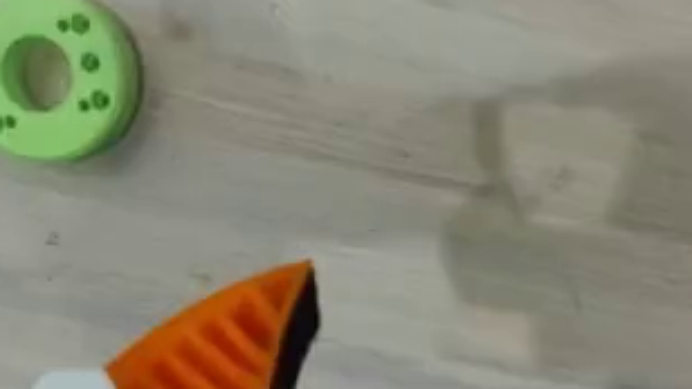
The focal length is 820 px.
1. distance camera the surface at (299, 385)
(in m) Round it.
0.46 meters.
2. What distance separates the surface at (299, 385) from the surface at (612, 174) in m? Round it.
0.21 meters.
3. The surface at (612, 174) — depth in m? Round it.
0.42 meters.
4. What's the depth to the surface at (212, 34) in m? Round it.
0.46 meters.
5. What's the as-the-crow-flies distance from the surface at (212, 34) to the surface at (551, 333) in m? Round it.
0.24 meters.
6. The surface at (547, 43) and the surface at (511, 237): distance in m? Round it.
0.10 meters.
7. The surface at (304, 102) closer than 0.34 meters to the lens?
No.
